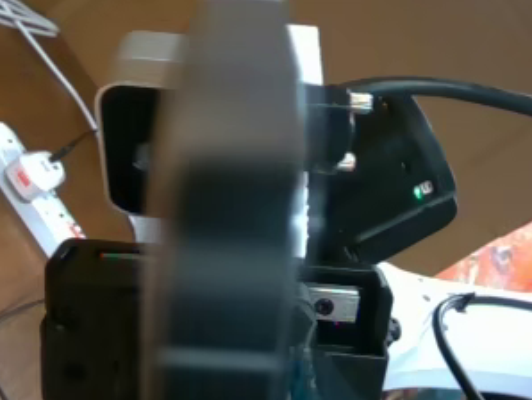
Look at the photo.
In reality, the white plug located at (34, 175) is 5 cm wide.
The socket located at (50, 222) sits 66 cm from the camera.
